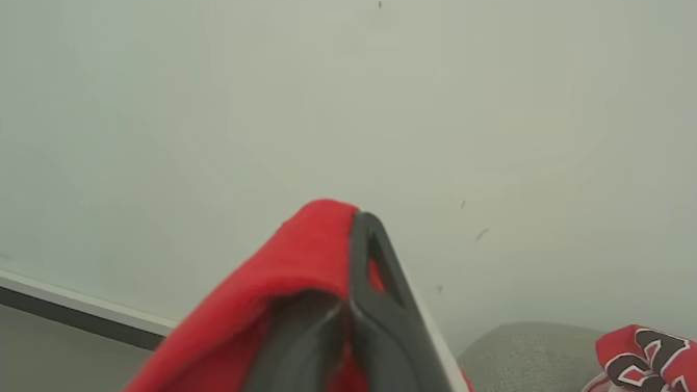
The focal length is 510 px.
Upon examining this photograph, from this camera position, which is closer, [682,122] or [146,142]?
[682,122]

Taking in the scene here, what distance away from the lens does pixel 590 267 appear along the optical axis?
23.53 inches

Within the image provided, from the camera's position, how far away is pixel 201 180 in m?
0.683

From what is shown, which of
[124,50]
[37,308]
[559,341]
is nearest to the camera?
[559,341]

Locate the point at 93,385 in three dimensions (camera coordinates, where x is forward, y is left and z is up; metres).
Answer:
(0.744, 0.381, -0.283)

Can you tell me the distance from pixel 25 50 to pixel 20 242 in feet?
0.996

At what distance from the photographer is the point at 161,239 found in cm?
73.2

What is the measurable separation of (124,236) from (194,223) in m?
0.120

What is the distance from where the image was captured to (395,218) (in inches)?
24.98

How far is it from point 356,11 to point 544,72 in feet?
0.712

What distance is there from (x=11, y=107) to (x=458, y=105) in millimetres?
614

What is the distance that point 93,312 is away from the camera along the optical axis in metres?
0.801

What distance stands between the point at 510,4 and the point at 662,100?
191mm

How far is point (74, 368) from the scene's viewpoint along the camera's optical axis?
76.6cm

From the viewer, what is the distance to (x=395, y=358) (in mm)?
69

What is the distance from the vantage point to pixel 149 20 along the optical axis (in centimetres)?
62.6

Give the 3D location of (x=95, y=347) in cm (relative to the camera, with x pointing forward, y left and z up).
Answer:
(80.9, 40.9, -24.6)

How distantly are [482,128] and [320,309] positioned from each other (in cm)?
52.6

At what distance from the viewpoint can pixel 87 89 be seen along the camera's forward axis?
0.677 metres

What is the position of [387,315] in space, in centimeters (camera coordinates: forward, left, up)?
(7.7, -0.6, -1.9)

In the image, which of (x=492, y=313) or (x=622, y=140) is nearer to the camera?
(x=622, y=140)

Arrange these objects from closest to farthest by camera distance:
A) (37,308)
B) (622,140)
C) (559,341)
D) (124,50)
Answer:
(559,341) → (622,140) → (124,50) → (37,308)

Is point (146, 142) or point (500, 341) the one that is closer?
point (500, 341)
